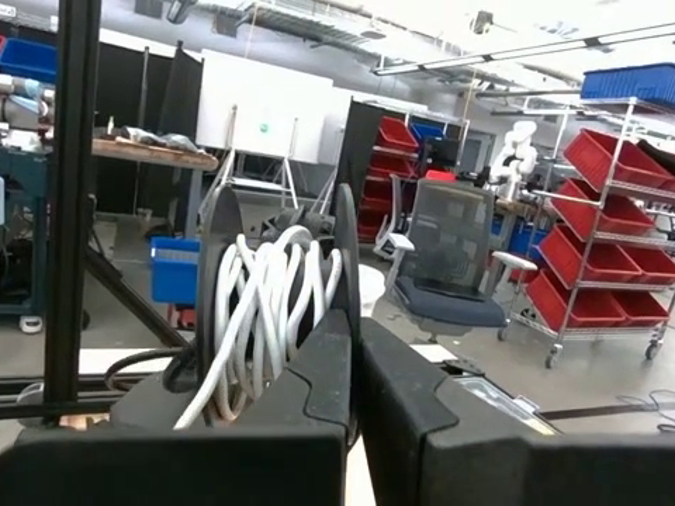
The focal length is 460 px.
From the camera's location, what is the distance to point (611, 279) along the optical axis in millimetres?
3158

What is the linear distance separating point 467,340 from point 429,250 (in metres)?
0.95

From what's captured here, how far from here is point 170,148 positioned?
222.2 cm

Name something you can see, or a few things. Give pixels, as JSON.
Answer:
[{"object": "coil", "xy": [272, 304]}]

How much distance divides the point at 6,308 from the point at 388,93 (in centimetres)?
485.1

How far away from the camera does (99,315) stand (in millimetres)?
2410

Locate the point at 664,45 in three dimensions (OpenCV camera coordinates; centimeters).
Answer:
(296.7, -188.8, 431.5)

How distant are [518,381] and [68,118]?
2839 mm

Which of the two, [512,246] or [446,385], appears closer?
[446,385]

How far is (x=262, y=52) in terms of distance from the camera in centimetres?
519.3

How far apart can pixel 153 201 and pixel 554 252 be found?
288.6 centimetres

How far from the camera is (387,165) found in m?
5.03

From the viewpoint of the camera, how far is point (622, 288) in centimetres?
326.5

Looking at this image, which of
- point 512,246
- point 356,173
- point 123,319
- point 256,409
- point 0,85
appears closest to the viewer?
point 256,409

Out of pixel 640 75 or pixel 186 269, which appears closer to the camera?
pixel 186 269

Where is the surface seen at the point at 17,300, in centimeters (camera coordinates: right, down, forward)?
(-160.3, 23.6, 216.3)

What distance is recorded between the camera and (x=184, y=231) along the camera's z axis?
8.704ft

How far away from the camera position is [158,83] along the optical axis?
3.59 meters
